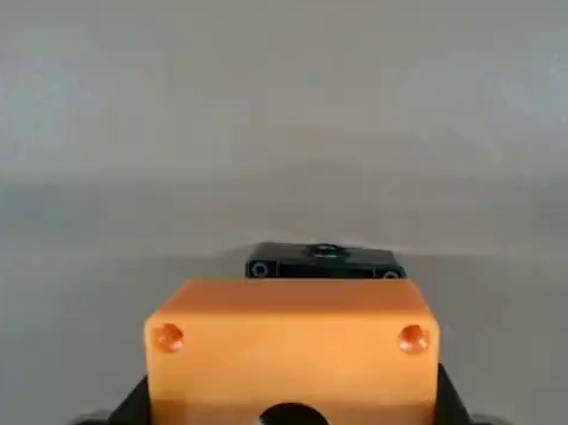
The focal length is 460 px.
Operator: Could you estimate how far the orange button box near (292, 373) is from the fingertips of the gripper? Use cm. Just the number.
Robot: 4.1
